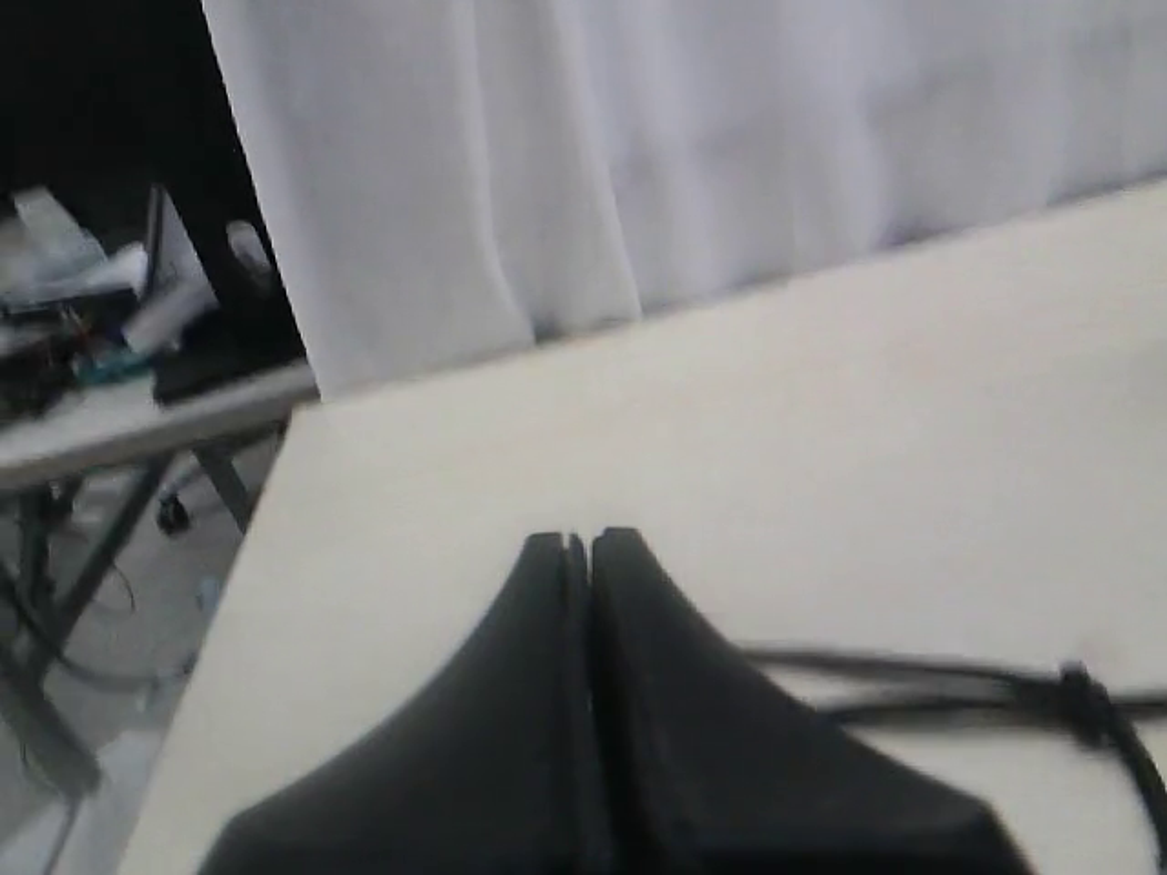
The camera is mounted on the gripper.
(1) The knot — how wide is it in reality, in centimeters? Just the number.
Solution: 1.7
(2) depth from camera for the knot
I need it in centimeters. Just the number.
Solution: 33.2
